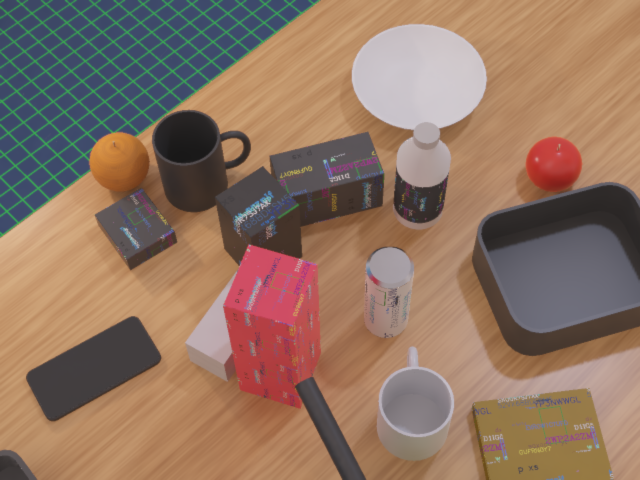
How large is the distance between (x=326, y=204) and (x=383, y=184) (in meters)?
0.075

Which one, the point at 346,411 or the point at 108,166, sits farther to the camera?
the point at 108,166

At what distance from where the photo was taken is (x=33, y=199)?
2.387 metres

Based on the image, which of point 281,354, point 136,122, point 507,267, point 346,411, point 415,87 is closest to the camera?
point 281,354

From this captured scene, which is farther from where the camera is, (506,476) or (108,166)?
(108,166)

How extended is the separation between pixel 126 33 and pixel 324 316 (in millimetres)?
1508

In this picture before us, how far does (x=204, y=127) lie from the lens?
1.363 m

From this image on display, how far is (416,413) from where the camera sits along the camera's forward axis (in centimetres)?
124.7

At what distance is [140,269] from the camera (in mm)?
1353

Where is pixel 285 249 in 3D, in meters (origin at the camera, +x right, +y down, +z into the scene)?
(-0.041, 0.011, 1.312)

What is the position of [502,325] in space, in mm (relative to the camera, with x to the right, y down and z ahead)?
(215, 101, 1288)

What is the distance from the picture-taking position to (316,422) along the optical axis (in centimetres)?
110.8

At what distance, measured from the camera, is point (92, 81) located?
8.367 feet

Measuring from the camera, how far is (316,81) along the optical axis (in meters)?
1.498

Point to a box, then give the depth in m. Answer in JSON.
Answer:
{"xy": [331, 177], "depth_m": 1.327}

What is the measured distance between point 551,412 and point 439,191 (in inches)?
11.43

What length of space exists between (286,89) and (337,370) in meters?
0.421

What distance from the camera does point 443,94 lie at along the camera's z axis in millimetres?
1478
